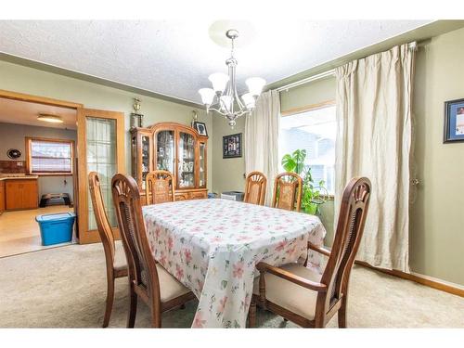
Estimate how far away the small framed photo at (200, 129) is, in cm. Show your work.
Edge pixels: (193, 127), (206, 127)
Actual span ≈ 25.5 cm
Span in the image = 206 − 193 = 13 px
Focal length ≈ 210 px
Distance = focal length × actual span ÷ span in the image = 210 × 25.5 ÷ 13 = 411.9 cm
